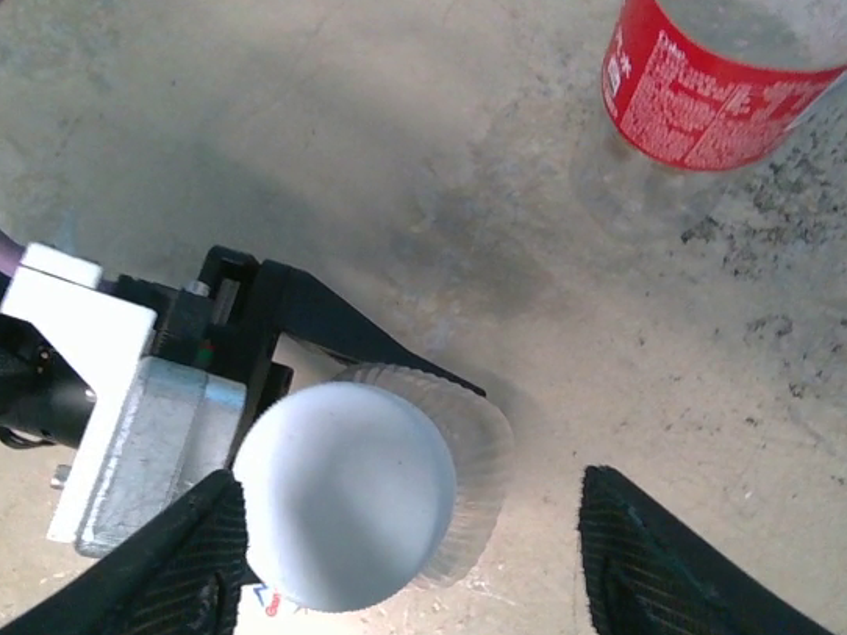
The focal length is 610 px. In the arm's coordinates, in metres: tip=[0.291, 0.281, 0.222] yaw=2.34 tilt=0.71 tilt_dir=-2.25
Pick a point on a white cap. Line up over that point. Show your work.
White cap: pixel (349, 495)
Where the gripper would land: (421, 492)
Error right in the image ≈ -0.013 m
Error up in the image ≈ 0.000 m
Image right, in the arm's axes = (cos(yaw), sin(yaw)) = (cos(2.34), sin(2.34)) = (-0.696, 0.718)
Image up, in the arm's axes = (-sin(yaw), cos(yaw)) = (-0.718, -0.696)
Move = error right · image right + error up · image up = -0.013 · (-0.696, 0.718) + 0.000 · (-0.718, -0.696) = (0.009, -0.009) m
Goal = tip + move = (0.291, 0.281) + (0.009, -0.009) = (0.300, 0.272) m
Length of the move = √(0.009² + (-0.009)²) = 0.013 m
Already lined up (within 0.02 m)? 0.013 < 0.02, so yes
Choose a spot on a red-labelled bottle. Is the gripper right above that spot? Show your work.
Red-labelled bottle: pixel (716, 69)
Where the gripper would land: (421, 492)
Error right in the image ≈ 0.075 m
Error up in the image ≈ 0.102 m
Image right, in the arm's axes = (cos(yaw), sin(yaw)) = (cos(2.34), sin(2.34)) = (-0.696, 0.718)
Image up, in the arm's axes = (-sin(yaw), cos(yaw)) = (-0.718, -0.696)
Move = error right · image right + error up · image up = 0.075 · (-0.696, 0.718) + 0.102 · (-0.718, -0.696) = (-0.125, -0.017) m
Goal = tip + move = (0.291, 0.281) + (-0.125, -0.017) = (0.166, 0.264) m
Length of the move = √((-0.125)² + (-0.017)²) = 0.126 m
Lined up (within 0.02 m)? 0.126 ≥ 0.02, so no
